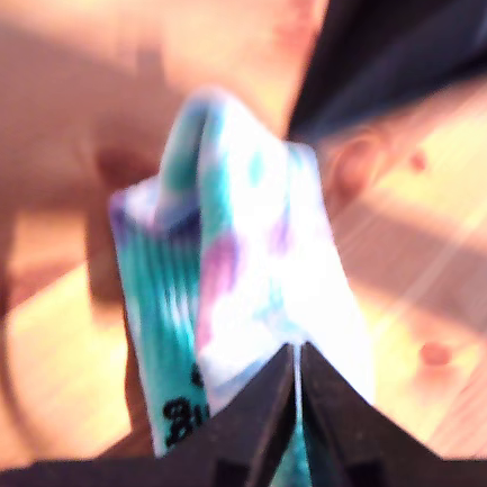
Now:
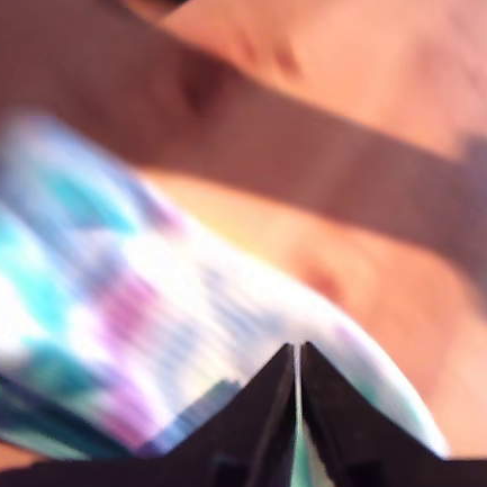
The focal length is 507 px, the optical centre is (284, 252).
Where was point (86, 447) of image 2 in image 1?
hidden
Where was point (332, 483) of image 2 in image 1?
on the gripper
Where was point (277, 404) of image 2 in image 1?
on the gripper
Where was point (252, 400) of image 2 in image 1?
on the gripper
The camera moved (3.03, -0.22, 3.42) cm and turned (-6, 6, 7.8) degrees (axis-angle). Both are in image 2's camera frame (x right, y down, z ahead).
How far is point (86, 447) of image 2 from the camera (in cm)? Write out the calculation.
Match in image 1: hidden, so can't triangulate
Depth by eye ≈ 14.3 cm
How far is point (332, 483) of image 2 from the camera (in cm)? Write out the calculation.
Match in image 1: it moves with the camera, so can't triangulate
Depth by eye ≈ 8.7 cm
